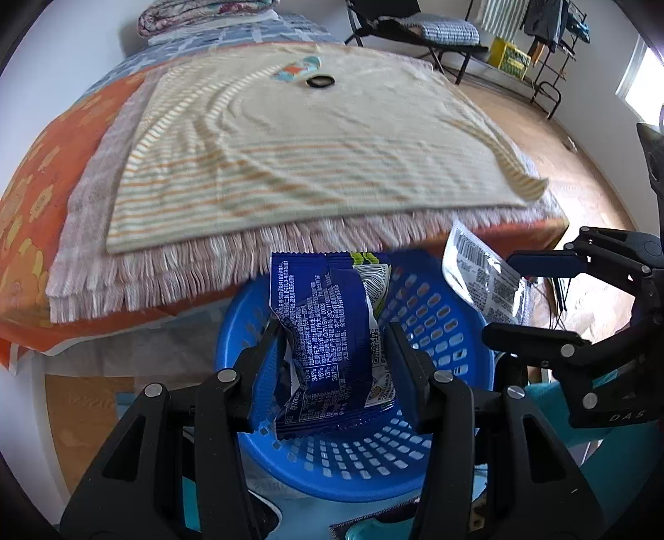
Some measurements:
In this picture, how far from the camera is the spot at pixel x=243, y=231, in m?
0.172 metres
In this picture, how far from the camera is the spot at pixel x=446, y=193, in m?
0.220 metres
In this picture, how far from the camera is the spot at pixel x=341, y=209, in m?
0.189 metres
In this picture, how far from the camera is the spot at pixel x=223, y=184, in m?
0.188 metres
In this picture, how far from the camera is the spot at pixel x=476, y=406, in m?
0.063 metres
In this picture, how far from the camera is the spot at pixel x=243, y=394, in m?
0.068 metres
For this image, determine the depth of the spot at pixel x=447, y=421. [m]
0.055 metres
Kindly provide the distance between the spot at pixel x=476, y=406 and the spot at pixel x=223, y=184. [m]
0.215 metres
